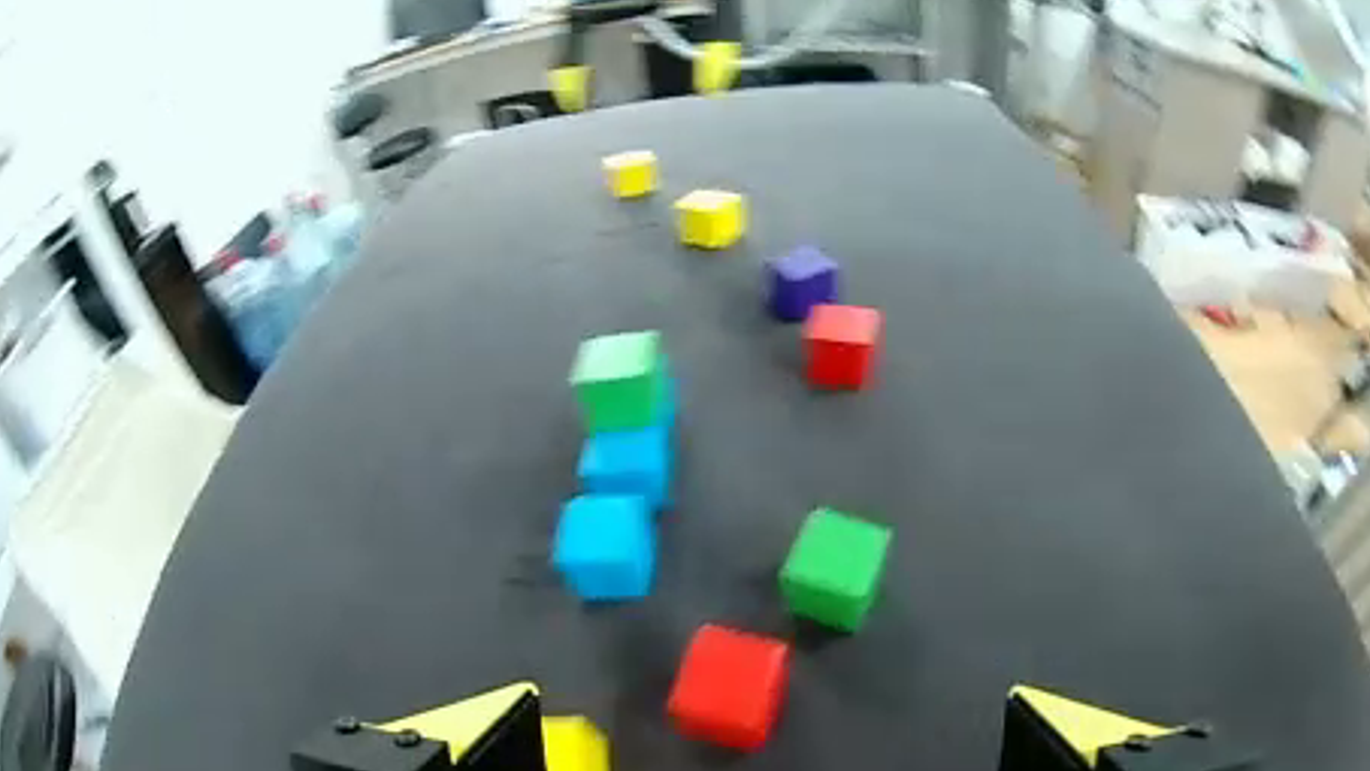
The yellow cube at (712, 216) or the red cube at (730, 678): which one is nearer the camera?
red cube
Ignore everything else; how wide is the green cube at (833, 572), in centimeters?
3.4
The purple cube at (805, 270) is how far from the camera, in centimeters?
35.0
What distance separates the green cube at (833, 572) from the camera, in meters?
0.224
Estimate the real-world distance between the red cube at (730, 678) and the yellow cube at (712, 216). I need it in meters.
0.322
